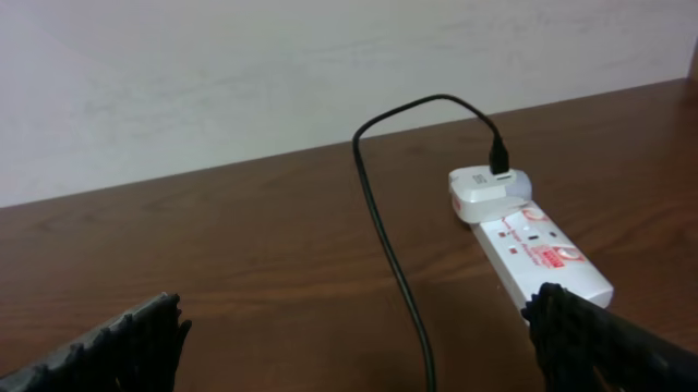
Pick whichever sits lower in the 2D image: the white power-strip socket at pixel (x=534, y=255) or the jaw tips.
the jaw tips

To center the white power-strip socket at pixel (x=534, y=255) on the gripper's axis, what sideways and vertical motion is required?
right 15.3 centimetres and down 9.3 centimetres

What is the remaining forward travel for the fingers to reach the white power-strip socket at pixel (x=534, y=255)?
17.0 centimetres

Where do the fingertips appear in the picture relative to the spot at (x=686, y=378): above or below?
above

